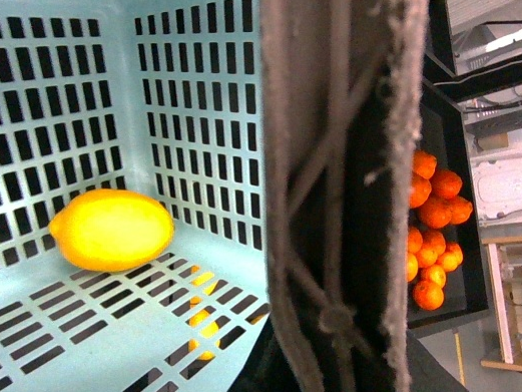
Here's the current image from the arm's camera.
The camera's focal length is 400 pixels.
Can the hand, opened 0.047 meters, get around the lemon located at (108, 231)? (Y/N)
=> N
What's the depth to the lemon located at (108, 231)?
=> 28.7 centimeters
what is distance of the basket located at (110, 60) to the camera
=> 30.9 centimeters
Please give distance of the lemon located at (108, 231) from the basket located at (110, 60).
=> 13.2 centimeters
